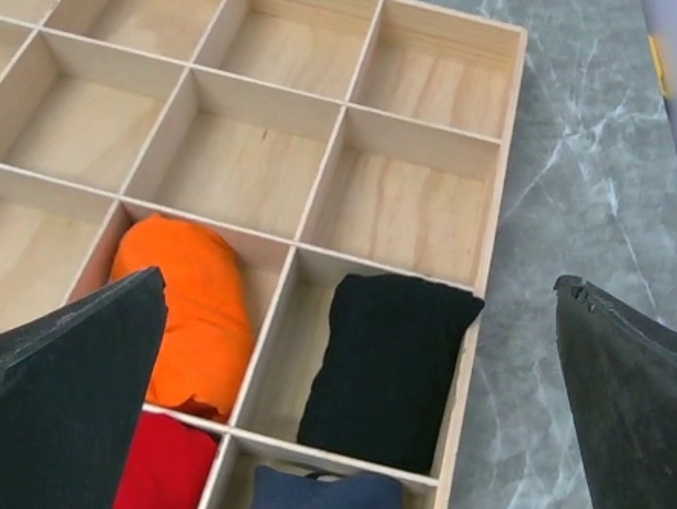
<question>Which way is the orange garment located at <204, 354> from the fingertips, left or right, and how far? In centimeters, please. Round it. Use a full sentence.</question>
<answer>I need to move sideways to line up with the orange garment located at <204, 354>, and the move is 9 cm left.</answer>
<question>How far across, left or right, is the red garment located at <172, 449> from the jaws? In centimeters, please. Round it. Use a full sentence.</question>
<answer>Lining my fingers up with the red garment located at <172, 449> takes a sideways move of 10 cm left.</answer>
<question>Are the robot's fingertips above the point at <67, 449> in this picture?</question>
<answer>Yes.</answer>
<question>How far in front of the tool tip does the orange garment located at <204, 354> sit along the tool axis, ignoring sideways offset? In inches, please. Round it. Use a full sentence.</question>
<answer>The gripper's remaining advance to be level with the orange garment located at <204, 354> is 3 in.</answer>
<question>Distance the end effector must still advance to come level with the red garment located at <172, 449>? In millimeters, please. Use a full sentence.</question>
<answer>Along where the gripper points, the separation between its tips and the red garment located at <172, 449> is 34 mm.</answer>
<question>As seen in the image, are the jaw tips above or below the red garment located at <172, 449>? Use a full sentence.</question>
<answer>The jaw tips appear above the red garment located at <172, 449> in the image.</answer>
